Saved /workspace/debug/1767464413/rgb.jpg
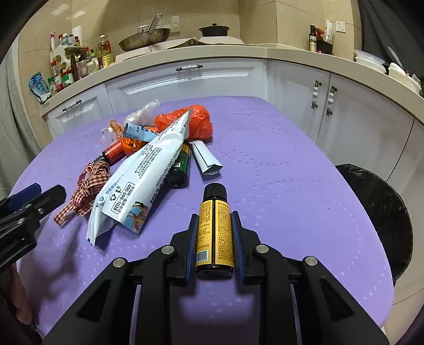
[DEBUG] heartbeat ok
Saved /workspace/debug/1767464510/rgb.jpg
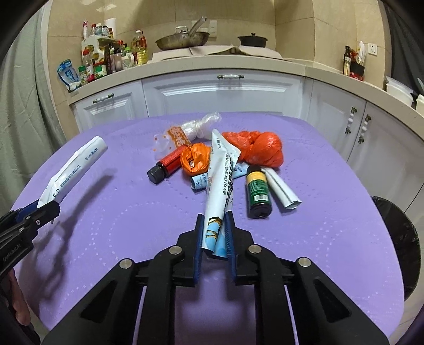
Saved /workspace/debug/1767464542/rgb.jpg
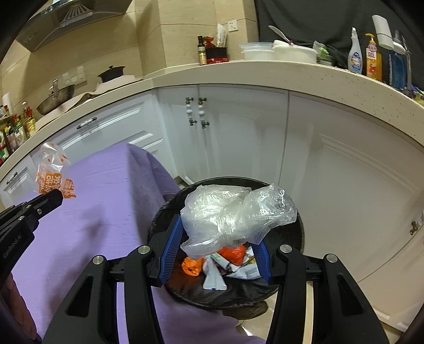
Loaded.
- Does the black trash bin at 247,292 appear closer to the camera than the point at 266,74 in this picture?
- yep
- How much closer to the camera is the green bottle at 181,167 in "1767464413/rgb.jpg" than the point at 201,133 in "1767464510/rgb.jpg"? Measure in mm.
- 119mm
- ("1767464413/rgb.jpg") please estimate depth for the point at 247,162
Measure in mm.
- 184mm
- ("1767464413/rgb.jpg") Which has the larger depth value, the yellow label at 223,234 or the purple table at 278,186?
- the purple table
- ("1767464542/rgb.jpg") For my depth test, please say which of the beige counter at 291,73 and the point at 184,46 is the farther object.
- the point at 184,46
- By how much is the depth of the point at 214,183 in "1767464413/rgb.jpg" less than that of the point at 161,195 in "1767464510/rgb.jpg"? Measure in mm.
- 57mm
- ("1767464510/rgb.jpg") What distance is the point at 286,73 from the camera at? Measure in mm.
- 630mm
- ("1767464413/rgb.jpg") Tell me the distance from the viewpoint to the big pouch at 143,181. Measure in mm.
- 123mm
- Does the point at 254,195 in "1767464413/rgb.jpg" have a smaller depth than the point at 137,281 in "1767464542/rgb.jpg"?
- nope
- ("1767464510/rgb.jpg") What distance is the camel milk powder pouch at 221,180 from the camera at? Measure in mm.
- 129mm
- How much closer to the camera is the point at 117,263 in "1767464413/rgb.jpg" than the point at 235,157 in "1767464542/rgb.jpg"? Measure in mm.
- 494mm
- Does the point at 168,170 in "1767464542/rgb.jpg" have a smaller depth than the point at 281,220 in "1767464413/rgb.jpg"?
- nope
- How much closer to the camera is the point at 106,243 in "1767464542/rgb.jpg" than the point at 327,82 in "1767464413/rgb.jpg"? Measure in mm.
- 234mm
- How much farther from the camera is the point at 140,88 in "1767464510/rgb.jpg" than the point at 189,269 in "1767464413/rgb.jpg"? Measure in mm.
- 517mm
